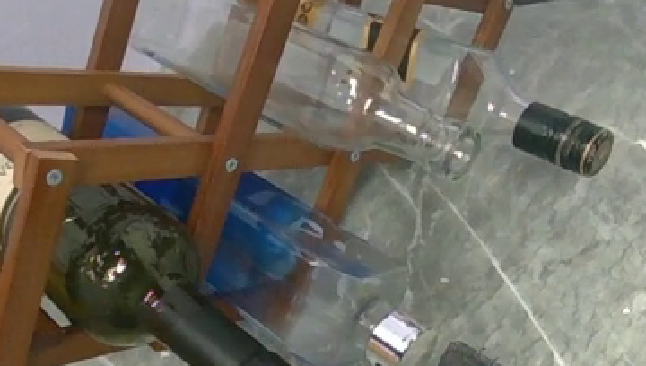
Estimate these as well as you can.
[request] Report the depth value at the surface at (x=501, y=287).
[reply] Maybe 49.9 cm.
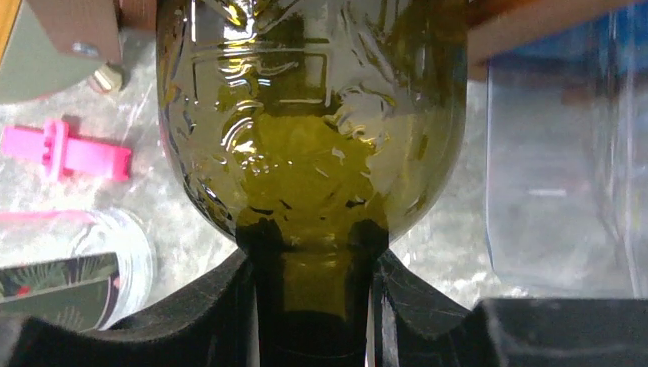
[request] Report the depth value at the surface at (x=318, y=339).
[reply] Maybe 10.8 cm.
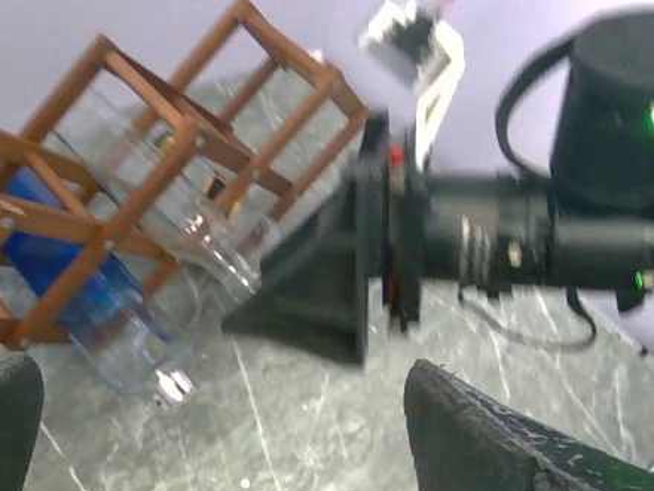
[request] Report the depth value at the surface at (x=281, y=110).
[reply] Maybe 90.3 cm.
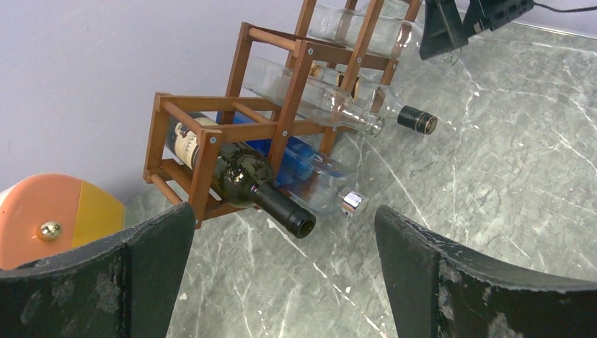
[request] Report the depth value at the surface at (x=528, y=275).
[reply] Maybe 6.9 cm.
